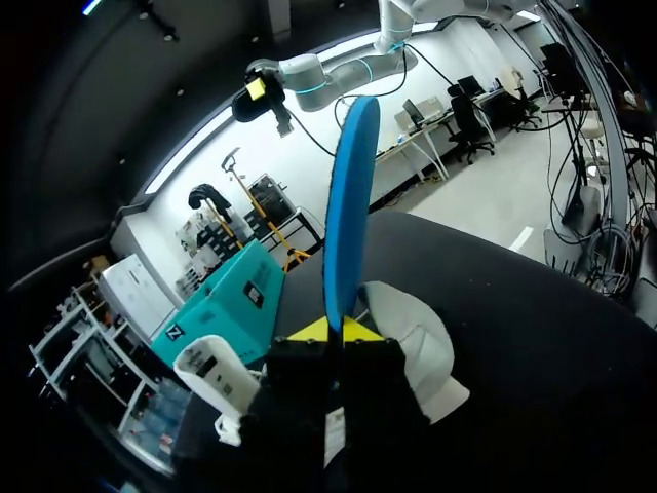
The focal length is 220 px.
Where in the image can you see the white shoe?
(411, 344)

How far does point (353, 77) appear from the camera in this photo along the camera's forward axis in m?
0.52

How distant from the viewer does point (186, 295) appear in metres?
2.94

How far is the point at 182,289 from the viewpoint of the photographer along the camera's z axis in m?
2.91

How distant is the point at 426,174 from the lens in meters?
3.20

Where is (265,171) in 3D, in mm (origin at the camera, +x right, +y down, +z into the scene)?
(-987, -1025, 2919)

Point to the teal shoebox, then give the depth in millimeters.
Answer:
(221, 309), 322 millimeters

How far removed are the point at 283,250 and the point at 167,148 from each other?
2535 millimetres

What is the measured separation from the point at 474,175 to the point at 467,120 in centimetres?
80.1

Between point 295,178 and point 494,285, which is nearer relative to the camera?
point 494,285

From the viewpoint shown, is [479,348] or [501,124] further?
[501,124]

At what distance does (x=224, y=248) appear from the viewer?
275.5cm

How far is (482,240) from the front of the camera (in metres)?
0.27

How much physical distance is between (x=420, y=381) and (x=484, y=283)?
16.2 centimetres

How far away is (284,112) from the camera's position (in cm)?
37.0

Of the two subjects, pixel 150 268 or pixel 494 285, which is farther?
pixel 150 268

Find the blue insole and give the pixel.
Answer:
(349,205)

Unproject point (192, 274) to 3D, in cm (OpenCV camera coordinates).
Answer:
(-244.3, 57.4, 314.8)

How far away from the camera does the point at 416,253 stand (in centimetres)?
36.3

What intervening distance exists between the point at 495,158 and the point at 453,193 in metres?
0.94
